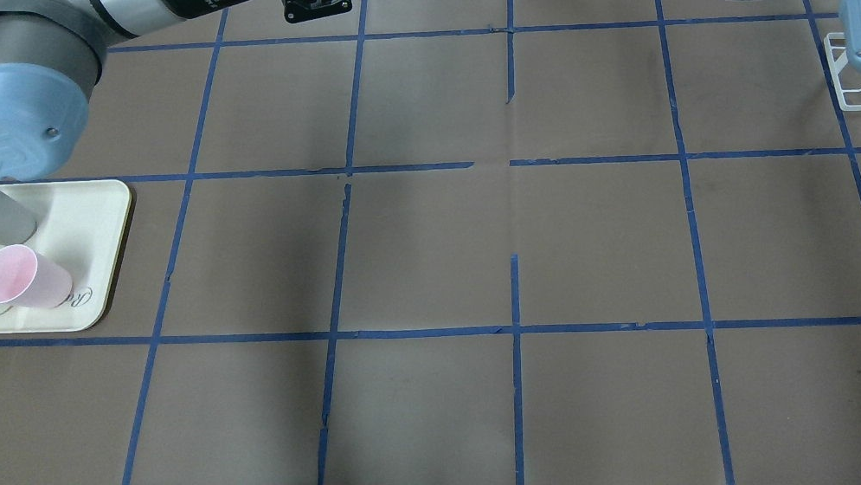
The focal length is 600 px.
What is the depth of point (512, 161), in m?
0.886
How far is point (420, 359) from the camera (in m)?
0.776
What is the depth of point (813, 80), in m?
0.908
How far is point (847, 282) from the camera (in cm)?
78.9
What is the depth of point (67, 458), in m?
0.749
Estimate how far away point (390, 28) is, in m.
0.995
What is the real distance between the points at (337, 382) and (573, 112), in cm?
50.0
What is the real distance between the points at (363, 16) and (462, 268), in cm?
46.5
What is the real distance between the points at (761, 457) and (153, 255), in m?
0.842
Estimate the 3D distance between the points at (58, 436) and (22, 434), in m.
0.048
